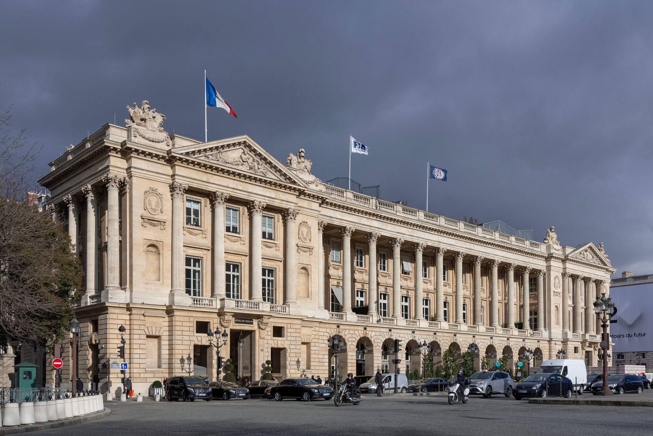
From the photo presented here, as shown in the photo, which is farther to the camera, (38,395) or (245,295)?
(245,295)

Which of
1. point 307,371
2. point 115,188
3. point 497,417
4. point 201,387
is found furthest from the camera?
point 307,371

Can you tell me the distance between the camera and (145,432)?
2130 centimetres

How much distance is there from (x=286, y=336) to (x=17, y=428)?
1461 inches

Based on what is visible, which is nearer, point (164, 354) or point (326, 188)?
point (164, 354)

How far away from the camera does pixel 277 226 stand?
61719 millimetres

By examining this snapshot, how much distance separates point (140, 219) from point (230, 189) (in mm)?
8119

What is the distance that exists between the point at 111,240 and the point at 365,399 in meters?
21.2

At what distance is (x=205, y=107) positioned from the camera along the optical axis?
57.6 metres

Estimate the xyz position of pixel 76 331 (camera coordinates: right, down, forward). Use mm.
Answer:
(-11915, 5418, 35094)

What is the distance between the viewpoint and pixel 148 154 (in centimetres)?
5269

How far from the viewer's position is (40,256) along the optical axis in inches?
1432

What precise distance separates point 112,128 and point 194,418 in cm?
3052

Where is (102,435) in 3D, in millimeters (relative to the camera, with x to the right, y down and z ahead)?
(-6301, 6118, 20719)

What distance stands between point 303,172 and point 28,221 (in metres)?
33.4

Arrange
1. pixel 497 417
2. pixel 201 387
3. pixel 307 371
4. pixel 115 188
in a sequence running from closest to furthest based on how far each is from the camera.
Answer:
pixel 497 417
pixel 201 387
pixel 115 188
pixel 307 371

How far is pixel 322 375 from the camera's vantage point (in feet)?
207

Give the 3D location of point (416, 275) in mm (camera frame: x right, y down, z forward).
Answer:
(9425, 6016, 77062)

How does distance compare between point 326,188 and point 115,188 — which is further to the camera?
point 326,188

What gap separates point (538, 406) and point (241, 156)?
106 feet

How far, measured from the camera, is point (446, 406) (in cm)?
3562

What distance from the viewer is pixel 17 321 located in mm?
35875

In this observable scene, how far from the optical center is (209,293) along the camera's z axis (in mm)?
56125
